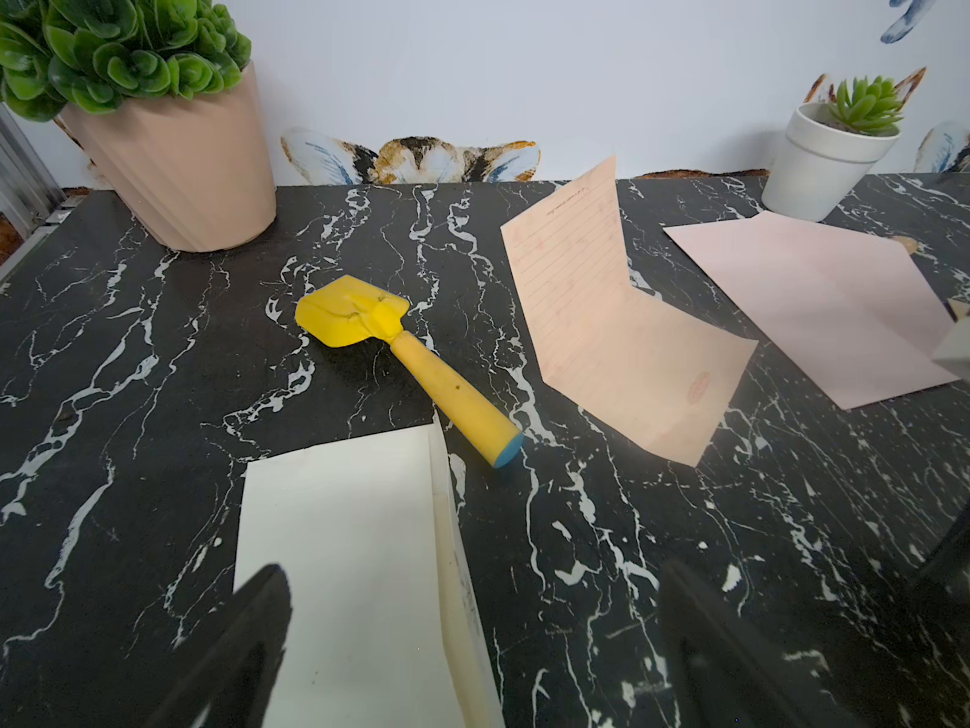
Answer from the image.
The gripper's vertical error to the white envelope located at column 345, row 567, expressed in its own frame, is 0.09 metres down.
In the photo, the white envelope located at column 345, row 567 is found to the left of the gripper.
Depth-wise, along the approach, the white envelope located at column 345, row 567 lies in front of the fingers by 0.07 metres.
